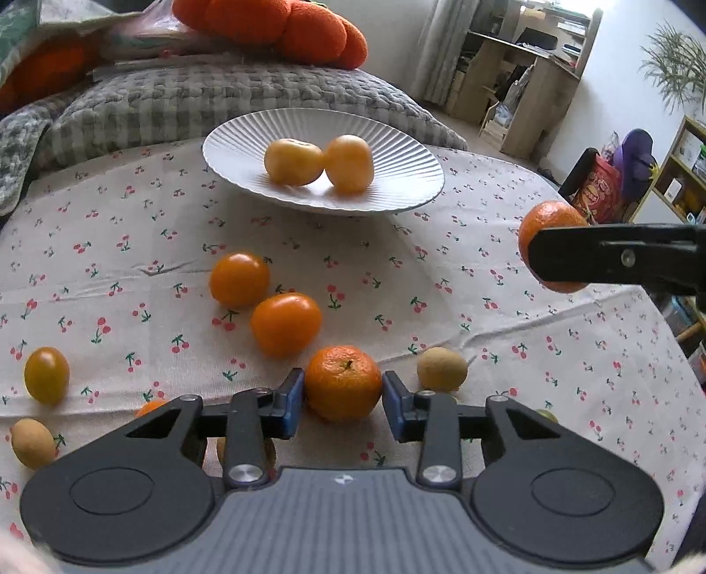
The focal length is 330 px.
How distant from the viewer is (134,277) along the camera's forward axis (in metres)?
0.190

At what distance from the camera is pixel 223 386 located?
0.158 m

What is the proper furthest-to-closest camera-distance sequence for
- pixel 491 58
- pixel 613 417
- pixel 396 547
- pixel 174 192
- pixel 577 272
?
pixel 491 58 → pixel 174 192 → pixel 613 417 → pixel 577 272 → pixel 396 547

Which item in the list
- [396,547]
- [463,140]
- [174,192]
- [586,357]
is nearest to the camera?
[396,547]

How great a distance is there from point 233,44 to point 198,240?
40.9 cm

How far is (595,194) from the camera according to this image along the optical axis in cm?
118.6

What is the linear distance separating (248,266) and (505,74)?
253.8cm

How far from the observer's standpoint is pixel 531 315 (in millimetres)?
242

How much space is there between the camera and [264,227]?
244 mm

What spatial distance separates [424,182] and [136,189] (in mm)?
264

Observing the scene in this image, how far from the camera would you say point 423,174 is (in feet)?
0.903

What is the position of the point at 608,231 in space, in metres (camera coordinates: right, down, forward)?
(0.080, -0.021, 0.073)

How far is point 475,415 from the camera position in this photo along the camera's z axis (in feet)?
0.312

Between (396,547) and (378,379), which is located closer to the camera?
(396,547)

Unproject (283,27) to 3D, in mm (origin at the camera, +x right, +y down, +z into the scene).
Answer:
(-87, -399, 348)

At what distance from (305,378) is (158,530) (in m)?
0.105

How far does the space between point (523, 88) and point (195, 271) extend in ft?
6.656

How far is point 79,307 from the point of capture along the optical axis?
0.542 feet

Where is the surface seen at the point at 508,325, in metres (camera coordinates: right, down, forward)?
(0.126, 0.017, 0.228)

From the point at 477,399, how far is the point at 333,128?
0.302 m

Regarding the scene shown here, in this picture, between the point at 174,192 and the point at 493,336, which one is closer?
the point at 493,336

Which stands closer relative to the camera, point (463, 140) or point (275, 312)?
point (275, 312)

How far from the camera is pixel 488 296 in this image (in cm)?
24.6
